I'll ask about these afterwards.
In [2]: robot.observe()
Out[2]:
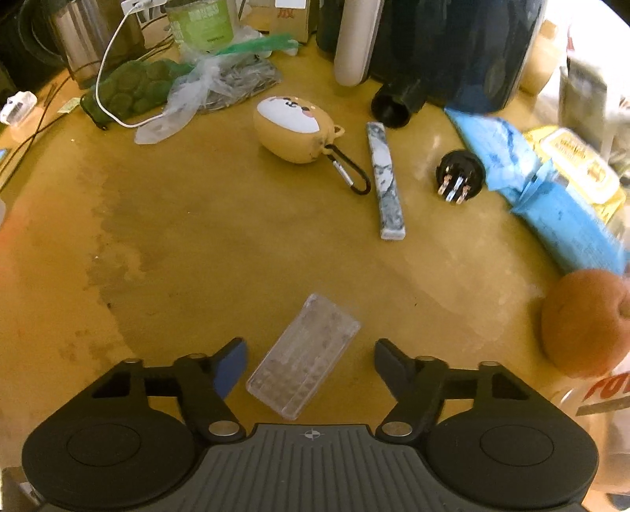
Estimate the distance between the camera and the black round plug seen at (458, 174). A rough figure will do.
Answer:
Approx. 194 millimeters
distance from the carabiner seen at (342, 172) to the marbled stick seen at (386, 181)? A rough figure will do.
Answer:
Approx. 33 millimeters
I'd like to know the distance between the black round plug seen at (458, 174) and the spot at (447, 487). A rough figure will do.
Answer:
Approx. 211 millimeters
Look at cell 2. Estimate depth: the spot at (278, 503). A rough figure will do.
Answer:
Approx. 38 millimeters
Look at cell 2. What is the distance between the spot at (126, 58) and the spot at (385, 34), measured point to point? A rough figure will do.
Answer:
Approx. 439 millimeters
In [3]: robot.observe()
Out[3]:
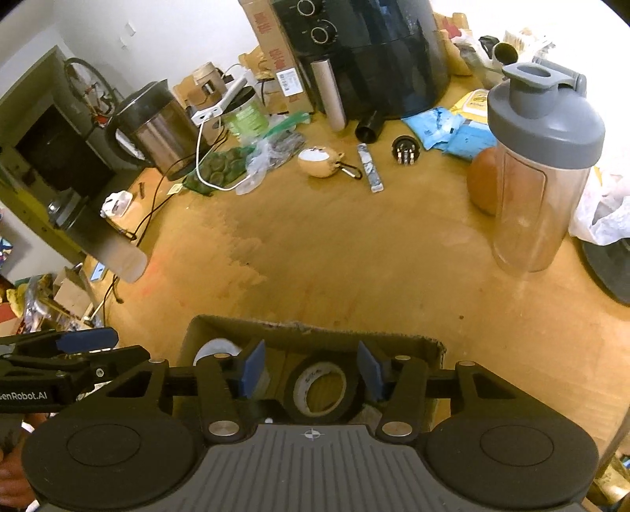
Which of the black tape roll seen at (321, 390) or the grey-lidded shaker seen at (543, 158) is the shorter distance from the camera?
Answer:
The grey-lidded shaker
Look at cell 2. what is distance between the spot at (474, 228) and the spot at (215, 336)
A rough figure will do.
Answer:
Approx. 198 millimeters
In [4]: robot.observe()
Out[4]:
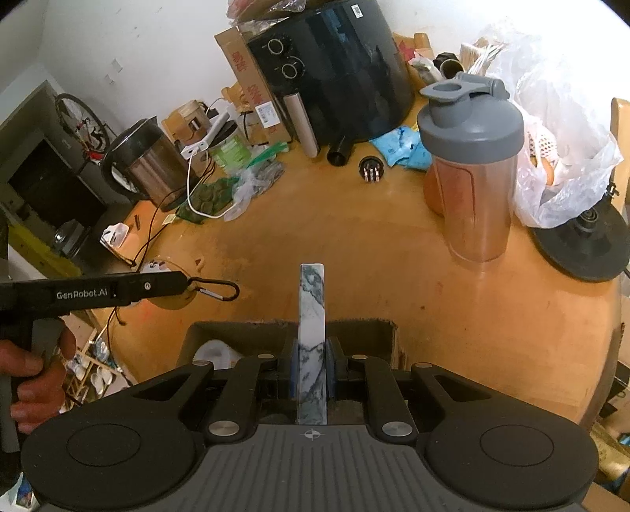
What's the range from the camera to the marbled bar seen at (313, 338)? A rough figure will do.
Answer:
Approx. 117 millimeters
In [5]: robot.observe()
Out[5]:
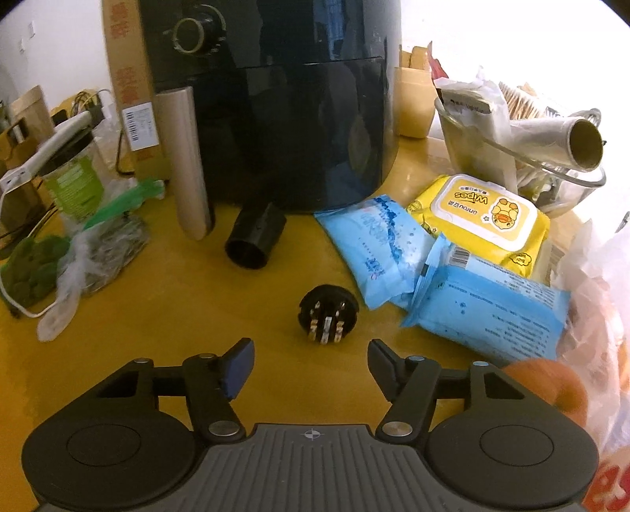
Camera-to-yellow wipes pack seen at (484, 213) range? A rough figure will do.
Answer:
Approx. 224 millimeters
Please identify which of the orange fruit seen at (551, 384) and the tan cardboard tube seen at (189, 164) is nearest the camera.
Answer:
The orange fruit
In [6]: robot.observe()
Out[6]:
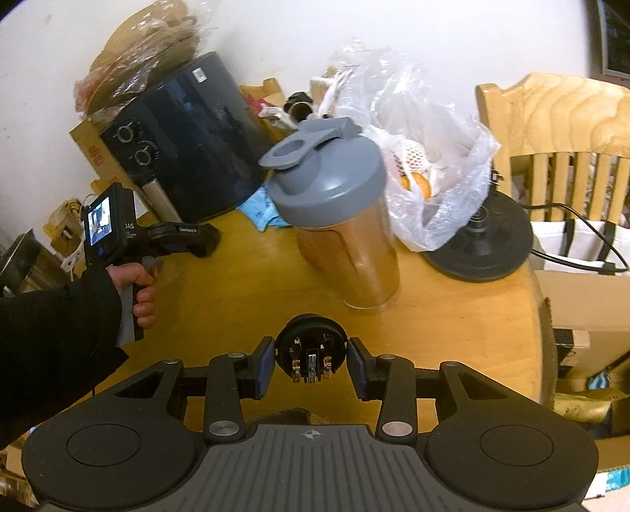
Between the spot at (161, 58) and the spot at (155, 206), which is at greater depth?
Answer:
The spot at (155, 206)
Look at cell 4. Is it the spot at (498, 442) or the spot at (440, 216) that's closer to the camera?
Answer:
The spot at (498, 442)
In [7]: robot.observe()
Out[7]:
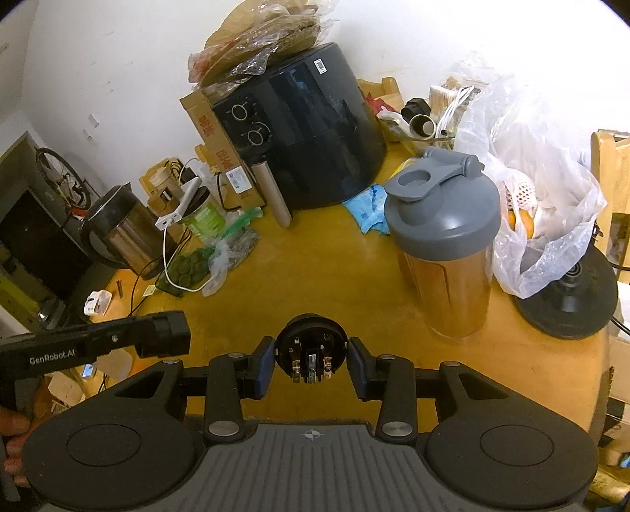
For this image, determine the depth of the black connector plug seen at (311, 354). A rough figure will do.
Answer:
Approx. 124 millimeters
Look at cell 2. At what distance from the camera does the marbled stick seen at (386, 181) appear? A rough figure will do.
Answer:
Approx. 203 millimeters
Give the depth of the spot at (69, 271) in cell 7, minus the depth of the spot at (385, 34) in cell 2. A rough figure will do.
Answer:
2897 millimeters
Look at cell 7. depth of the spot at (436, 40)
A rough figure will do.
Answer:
Approx. 464 millimeters
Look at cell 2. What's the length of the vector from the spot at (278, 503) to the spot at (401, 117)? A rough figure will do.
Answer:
Approx. 282 millimeters
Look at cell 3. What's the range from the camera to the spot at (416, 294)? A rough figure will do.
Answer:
Approx. 285 millimeters
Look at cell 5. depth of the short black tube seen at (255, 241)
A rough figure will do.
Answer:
Approx. 230 millimeters
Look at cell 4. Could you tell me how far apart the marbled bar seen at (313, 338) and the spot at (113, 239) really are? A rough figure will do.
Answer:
Approx. 948 millimeters
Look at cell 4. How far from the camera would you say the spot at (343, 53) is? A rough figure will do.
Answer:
Approx. 396 millimeters
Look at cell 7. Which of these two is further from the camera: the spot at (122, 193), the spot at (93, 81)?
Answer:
The spot at (93, 81)
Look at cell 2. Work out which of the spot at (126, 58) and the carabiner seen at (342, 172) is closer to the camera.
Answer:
The carabiner seen at (342, 172)
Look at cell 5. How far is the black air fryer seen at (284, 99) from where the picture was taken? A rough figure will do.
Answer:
Approx. 198 millimeters
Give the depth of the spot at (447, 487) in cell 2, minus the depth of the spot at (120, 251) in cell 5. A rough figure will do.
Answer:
-227 millimeters
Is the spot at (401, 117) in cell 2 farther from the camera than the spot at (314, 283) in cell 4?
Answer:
Yes
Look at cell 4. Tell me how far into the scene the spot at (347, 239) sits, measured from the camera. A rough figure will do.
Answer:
Approx. 405 millimeters
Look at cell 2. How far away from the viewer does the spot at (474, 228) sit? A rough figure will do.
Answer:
Approx. 199 millimeters
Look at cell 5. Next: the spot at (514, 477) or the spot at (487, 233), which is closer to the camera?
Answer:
The spot at (514, 477)
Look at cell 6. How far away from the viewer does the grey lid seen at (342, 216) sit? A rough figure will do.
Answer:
Approx. 194 millimeters
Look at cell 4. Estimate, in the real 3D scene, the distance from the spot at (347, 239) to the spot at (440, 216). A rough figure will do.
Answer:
Approx. 132 millimeters
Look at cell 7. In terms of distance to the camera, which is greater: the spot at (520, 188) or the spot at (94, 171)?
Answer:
The spot at (94, 171)
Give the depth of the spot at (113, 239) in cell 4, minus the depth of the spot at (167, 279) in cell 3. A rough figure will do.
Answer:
331 millimeters
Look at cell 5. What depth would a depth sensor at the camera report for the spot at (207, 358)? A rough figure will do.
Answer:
Approx. 90 millimeters
